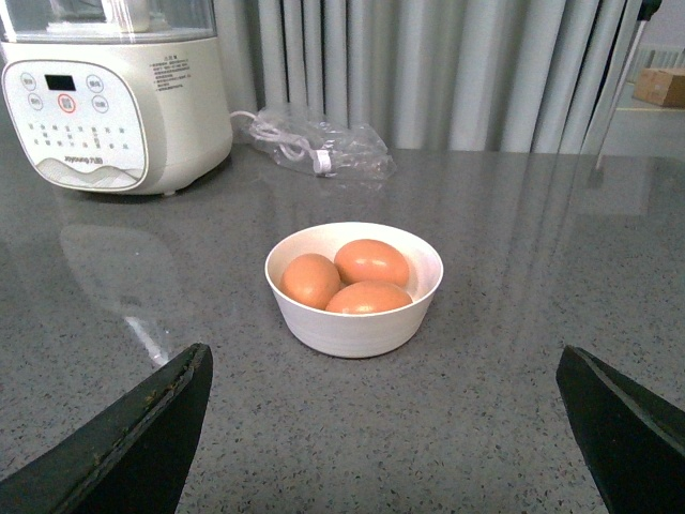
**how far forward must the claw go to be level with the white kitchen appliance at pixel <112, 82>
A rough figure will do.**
Something like 36 cm.

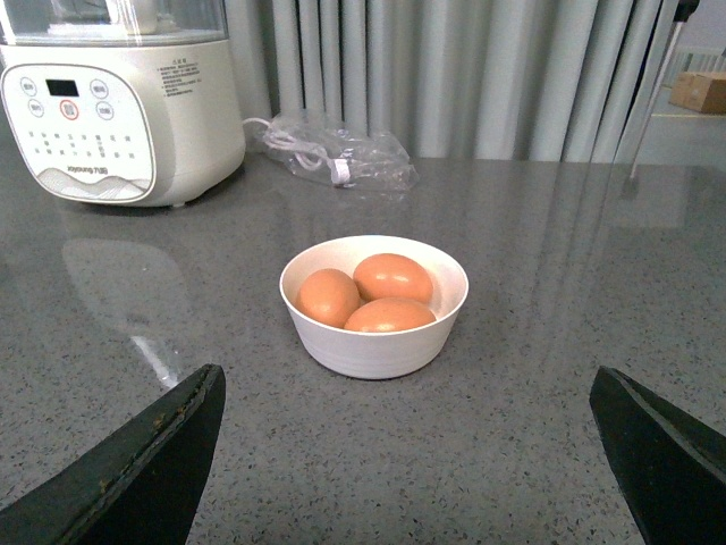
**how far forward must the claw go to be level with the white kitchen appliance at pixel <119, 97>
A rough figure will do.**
Something like 36 cm.

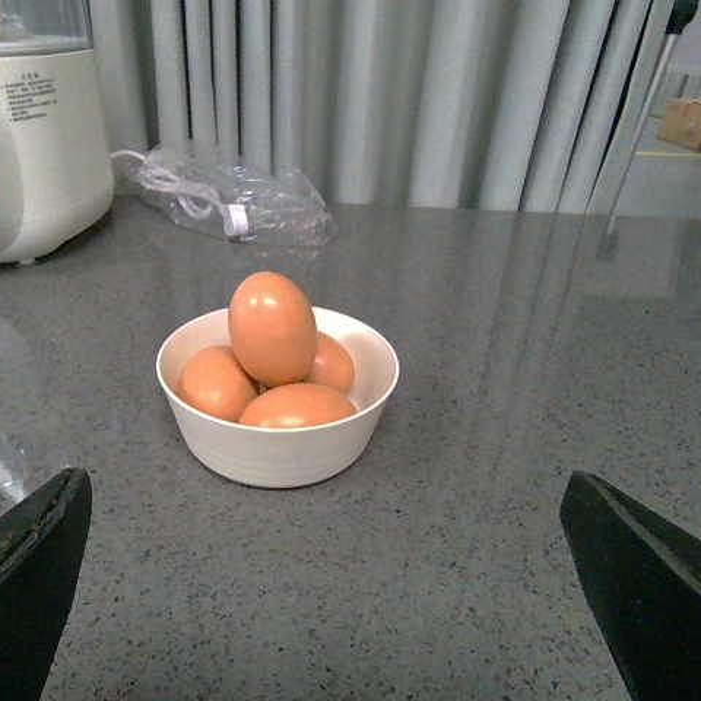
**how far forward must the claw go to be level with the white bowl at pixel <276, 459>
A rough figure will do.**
Something like 12 cm.

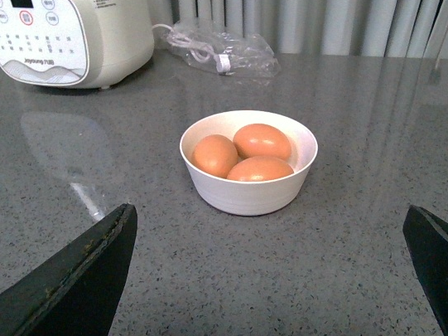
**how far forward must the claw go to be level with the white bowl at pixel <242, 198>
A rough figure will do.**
Something like 12 cm.

